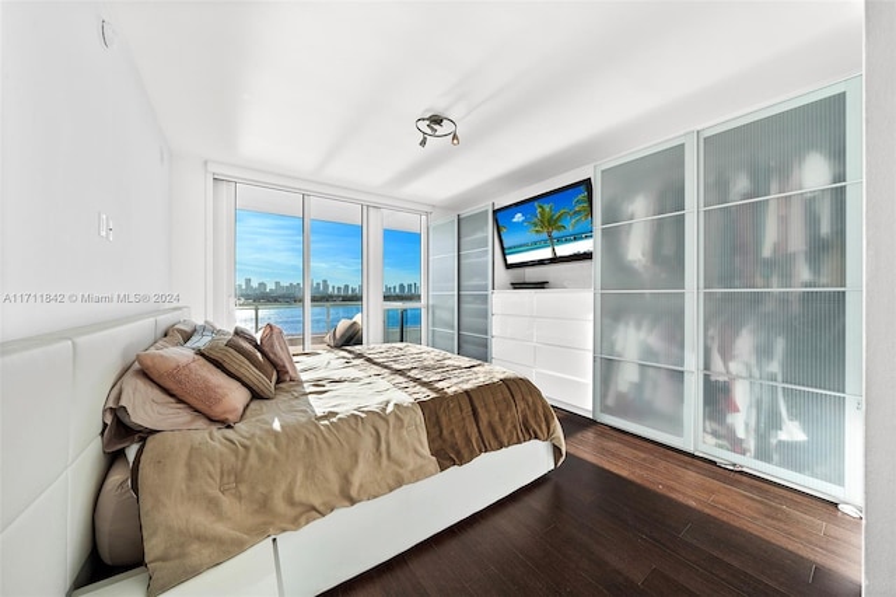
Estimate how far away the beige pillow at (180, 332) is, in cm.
214.9
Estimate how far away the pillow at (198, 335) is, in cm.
208.1
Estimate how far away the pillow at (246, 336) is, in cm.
224.6
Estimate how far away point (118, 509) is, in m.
1.108
